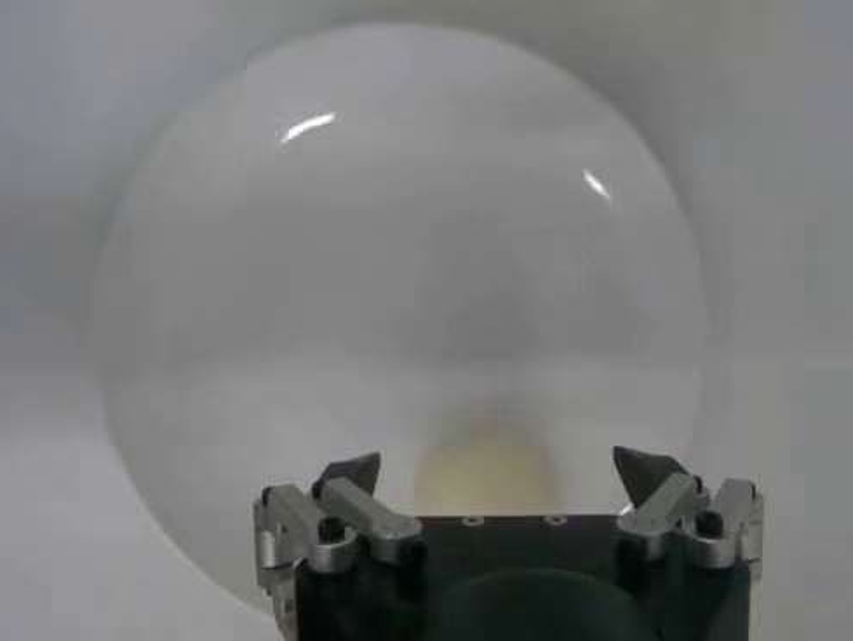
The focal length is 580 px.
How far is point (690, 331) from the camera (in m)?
0.332
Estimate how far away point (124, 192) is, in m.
0.289
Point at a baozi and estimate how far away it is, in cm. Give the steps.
Pixel: (483, 472)
Endpoints: (418, 462), (552, 462)
Size in pixels = 552 - 418 = 134 px
True size: about 7.6 cm
Distance from the camera = focal length * true size / size in pixels = 580 * 7.6 / 134 = 32.9 cm
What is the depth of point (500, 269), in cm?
31.8
